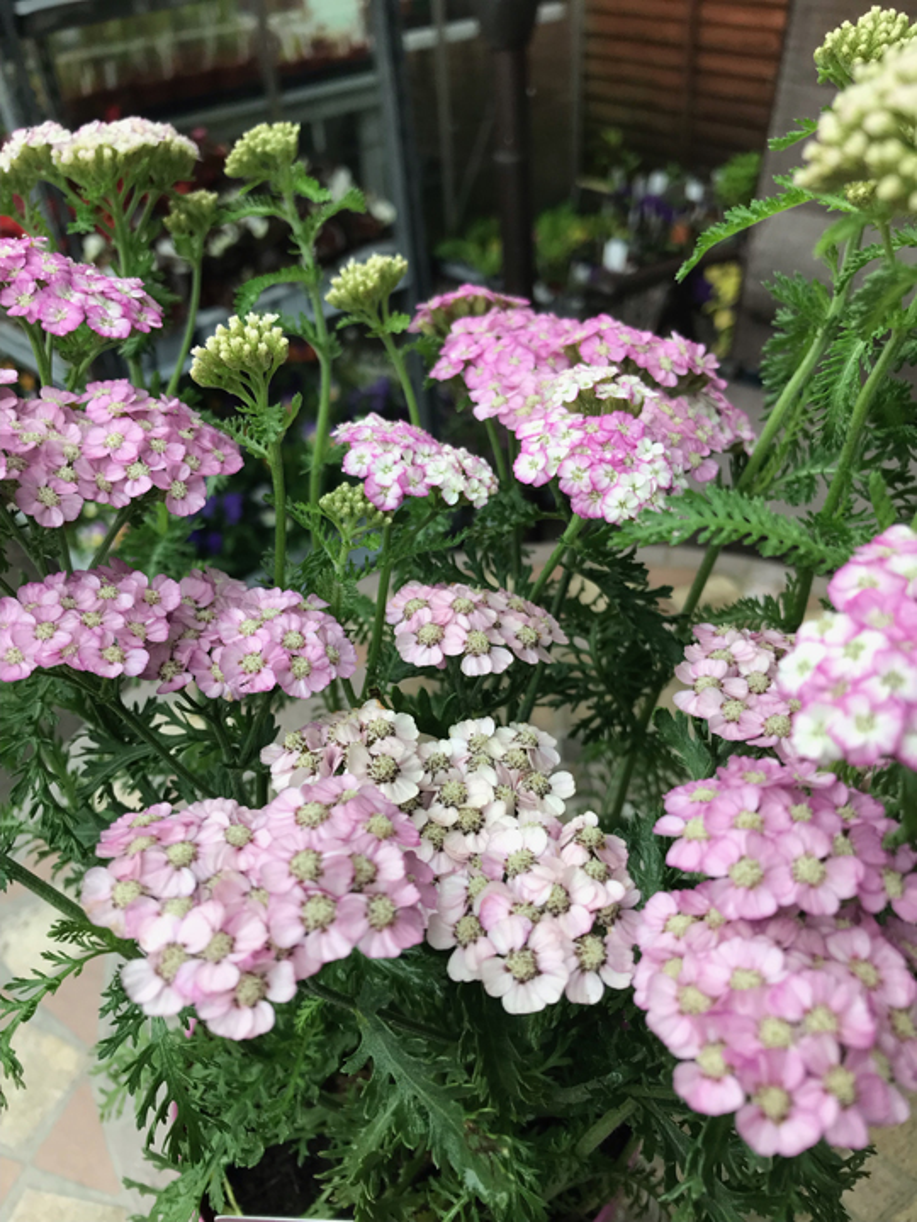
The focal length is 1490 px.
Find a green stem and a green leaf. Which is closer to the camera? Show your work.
Green stem: pixel (656, 693), depth ~ 40.6 cm
Green leaf: pixel (736, 528), depth ~ 29.6 cm
Compare the depths: 29.6 < 40.6
Answer: green leaf
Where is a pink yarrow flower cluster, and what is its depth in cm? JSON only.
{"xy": [253, 898], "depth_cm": 27.3}
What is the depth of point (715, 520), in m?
0.295
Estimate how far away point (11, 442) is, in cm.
31.7
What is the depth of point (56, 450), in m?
0.324
